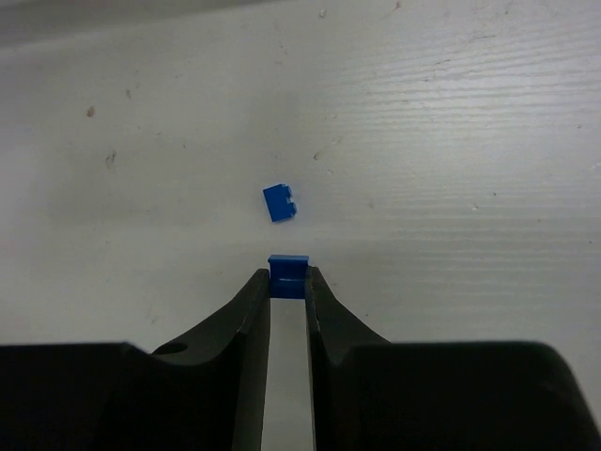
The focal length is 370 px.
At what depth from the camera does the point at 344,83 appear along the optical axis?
0.17 m

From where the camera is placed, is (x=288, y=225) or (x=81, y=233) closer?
(x=288, y=225)

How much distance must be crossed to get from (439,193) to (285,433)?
0.14 metres

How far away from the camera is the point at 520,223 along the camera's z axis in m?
0.16

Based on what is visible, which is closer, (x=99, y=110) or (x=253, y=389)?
(x=253, y=389)

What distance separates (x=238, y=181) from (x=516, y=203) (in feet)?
0.41

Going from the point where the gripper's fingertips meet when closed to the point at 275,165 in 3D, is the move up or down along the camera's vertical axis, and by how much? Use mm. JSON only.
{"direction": "up", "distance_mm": 49}

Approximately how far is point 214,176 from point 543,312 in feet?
0.53

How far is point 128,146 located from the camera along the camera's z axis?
0.19 m

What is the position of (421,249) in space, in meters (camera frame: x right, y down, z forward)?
(0.053, 0.009, 0.166)

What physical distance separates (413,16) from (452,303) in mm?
126

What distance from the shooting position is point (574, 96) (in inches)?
5.83

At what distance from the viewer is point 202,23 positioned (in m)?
0.18

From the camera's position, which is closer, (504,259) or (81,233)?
(504,259)

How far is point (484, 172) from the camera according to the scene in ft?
0.52

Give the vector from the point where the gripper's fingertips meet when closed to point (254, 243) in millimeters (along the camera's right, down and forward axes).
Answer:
(-18, -12, 33)

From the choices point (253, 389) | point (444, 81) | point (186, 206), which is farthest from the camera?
point (186, 206)

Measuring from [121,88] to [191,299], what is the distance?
114 mm

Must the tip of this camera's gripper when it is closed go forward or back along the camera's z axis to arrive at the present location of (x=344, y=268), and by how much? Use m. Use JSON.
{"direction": "forward", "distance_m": 0.025}

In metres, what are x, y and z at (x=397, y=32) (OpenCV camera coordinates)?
(0.041, -0.085, 0.160)

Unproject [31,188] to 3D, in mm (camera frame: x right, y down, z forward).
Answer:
(-153, -23, 207)

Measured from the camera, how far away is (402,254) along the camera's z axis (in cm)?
16.8

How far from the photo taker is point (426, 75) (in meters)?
0.16

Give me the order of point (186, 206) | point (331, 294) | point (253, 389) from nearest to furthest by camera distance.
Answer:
point (253, 389)
point (331, 294)
point (186, 206)

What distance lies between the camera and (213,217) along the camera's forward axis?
0.19 metres

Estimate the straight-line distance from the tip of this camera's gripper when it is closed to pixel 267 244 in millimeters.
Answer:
36

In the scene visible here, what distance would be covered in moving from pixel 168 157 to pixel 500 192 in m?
0.16
